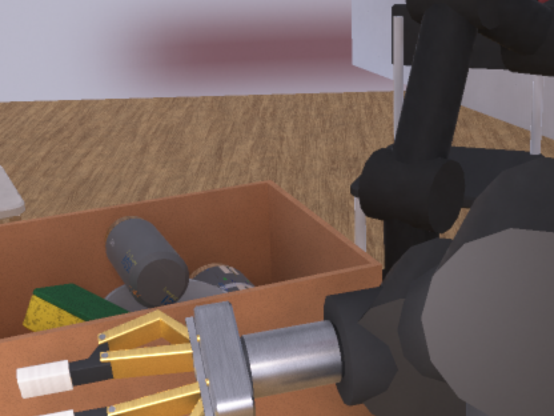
**In terms of distance to the camera, which is greater: pixel 486,176 or the jar at 145,262? Use a full sentence.**
Of pixel 486,176 and the jar at 145,262, the one sitting further away is pixel 486,176.

**Do you think pixel 155,371 or pixel 544,208 is closer to the camera? Use a full sentence.**
Looking at pixel 155,371 and pixel 544,208, the camera sits closer to pixel 544,208.

**Tell me how far into the scene pixel 163,332 sits, measured from the camera. Tell me briefly.**
The depth of pixel 163,332 is 68.5 cm.

**I want to know how far pixel 211,272 is from the camera. Tell me briefly.**
Judging by eye, pixel 211,272 is 117.8 cm from the camera.

**Where along the depth axis is pixel 501,386, counting from the camera? Tell me briefly.**
Measured from the camera, pixel 501,386 is 45.4 cm away.

**What is the true 3D distance from pixel 544,208 to the jar at 145,262? Use a full sentence.**
The estimated distance from the jar at 145,262 to pixel 544,208 is 61.1 cm.

**Could you tell me how far apart pixel 211,272 and pixel 163,332 really are? Tell me briefly.**
From pixel 211,272 to pixel 163,332 it is 49.3 cm.

**I want to know how far pixel 358,215 is from the camera. Tell me briefly.**
The depth of pixel 358,215 is 249.7 cm.

